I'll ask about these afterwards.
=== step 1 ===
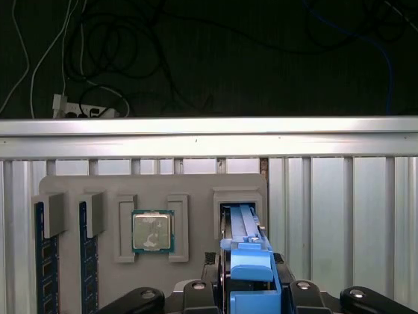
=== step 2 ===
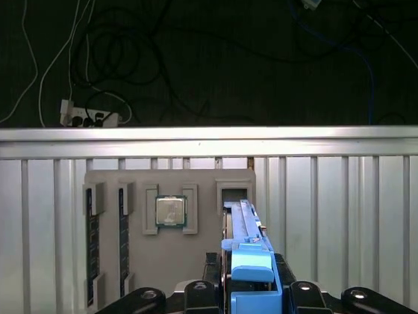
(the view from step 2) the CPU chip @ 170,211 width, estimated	3.6 centimeters
